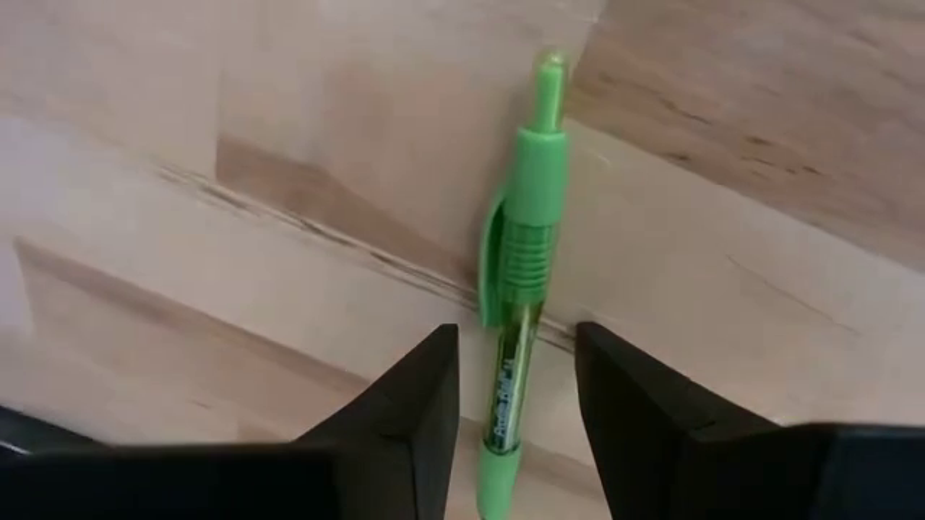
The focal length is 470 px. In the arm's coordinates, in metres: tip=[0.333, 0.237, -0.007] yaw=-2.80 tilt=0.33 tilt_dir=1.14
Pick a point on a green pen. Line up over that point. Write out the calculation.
Green pen: pixel (516, 302)
Going straight down, the gripper lands at: (517, 340)
Gap right in the picture: about 0.000 m
Gap up in the picture: about 0.016 m
Picture right, in the arm's axes = (cos(yaw), sin(yaw)) = (cos(-2.80), sin(-2.80)) = (-0.942, -0.335)
Picture up, in the arm's axes = (-sin(yaw), cos(yaw)) = (0.335, -0.942)
Move = gap right * picture right + gap up * picture up = 0.000 * (-0.942, -0.335) + 0.016 * (0.335, -0.942) = (0.005, -0.015) m
Target = tip + move = (0.333, 0.237) + (0.005, -0.015) = (0.338, 0.222) m
Distance to move = sqrt(0.005^2 + (-0.015)^2) = 0.016 m
Lined up before moving (within 0.02 m)? 0.016 < 0.02, so yes
